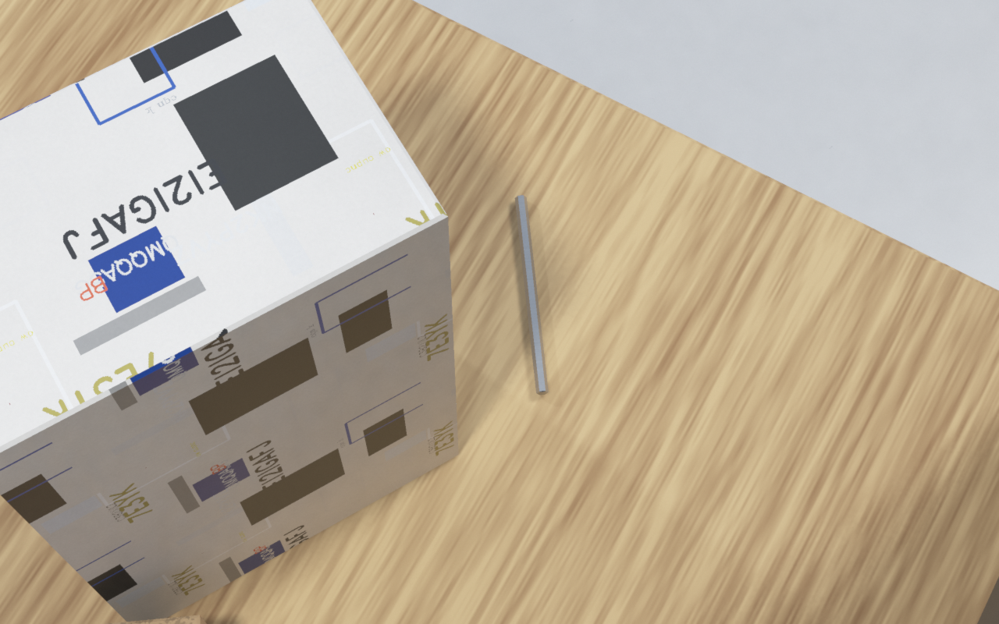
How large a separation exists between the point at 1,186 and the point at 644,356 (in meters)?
0.221

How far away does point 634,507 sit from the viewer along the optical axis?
1.587ft

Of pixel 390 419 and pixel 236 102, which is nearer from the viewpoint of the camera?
pixel 236 102

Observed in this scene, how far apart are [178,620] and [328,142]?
147 mm

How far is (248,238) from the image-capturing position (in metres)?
0.332

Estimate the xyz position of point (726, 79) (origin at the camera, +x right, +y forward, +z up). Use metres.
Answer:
(0.216, 1.606, 0.222)

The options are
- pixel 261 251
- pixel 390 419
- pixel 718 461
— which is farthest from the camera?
pixel 718 461

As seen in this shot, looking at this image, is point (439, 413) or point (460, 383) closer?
point (439, 413)

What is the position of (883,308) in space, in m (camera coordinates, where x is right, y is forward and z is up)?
(0.116, 0.507, 0.001)

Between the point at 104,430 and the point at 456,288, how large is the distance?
188 mm

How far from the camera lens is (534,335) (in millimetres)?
499

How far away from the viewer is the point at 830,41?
1.622m

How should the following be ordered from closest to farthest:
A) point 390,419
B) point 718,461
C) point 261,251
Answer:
point 261,251 < point 390,419 < point 718,461

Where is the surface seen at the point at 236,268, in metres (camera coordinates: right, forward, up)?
(-0.051, 0.330, 0.008)

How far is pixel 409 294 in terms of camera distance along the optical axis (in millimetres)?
360

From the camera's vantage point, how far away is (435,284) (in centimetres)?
36.3

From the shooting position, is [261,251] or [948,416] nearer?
[261,251]

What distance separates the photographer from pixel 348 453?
431 mm

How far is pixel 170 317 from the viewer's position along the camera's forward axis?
12.83 inches

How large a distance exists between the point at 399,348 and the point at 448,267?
1.33 inches

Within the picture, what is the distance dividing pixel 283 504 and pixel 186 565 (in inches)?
1.18

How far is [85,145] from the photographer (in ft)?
1.114

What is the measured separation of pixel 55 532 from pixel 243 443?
0.046m
